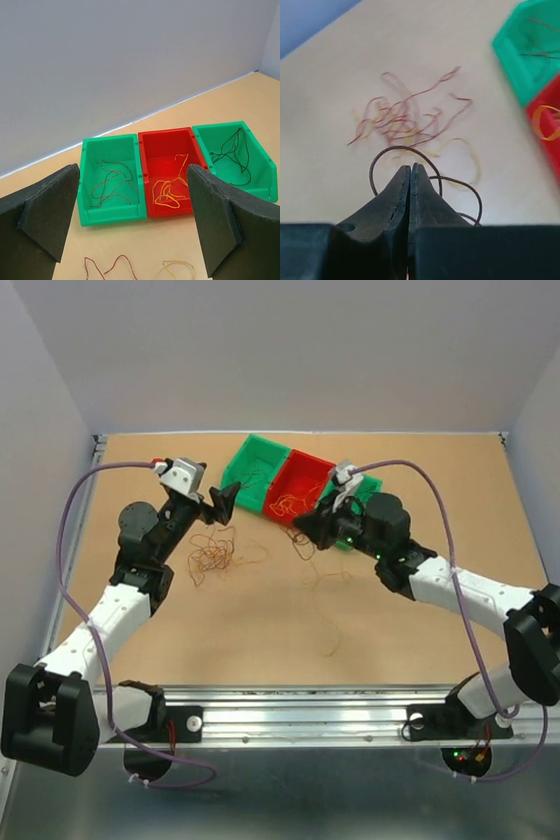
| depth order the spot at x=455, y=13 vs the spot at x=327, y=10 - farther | The spot at x=327, y=10 |
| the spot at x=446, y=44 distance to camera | 477 millimeters |
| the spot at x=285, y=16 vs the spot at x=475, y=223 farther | The spot at x=285, y=16 |
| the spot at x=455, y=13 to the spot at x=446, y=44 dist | 75 millimeters |
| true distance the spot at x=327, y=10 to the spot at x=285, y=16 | 89 millimeters |
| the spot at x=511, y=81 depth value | 370 millimeters |
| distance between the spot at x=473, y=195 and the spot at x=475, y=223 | 32 millimeters |
